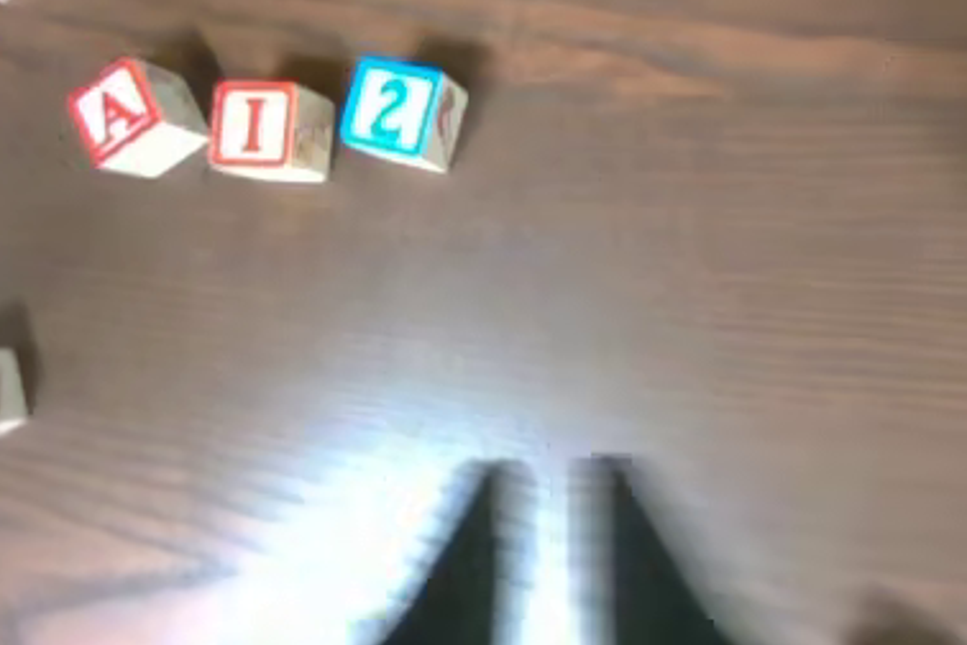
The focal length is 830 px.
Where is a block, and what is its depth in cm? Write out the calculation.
Pixel: (131, 116)
Opposite edges: (109, 64), (163, 172)
Size in the image = sqrt((163 - 109)^2 + (172 - 64)^2) = 121 px
Real size ≈ 4.3 cm
Depth = focal length * real size / size in the image = 830 * 4.3 / 121 = 29.5 cm
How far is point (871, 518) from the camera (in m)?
0.256
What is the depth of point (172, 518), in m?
0.305
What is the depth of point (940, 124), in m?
0.262
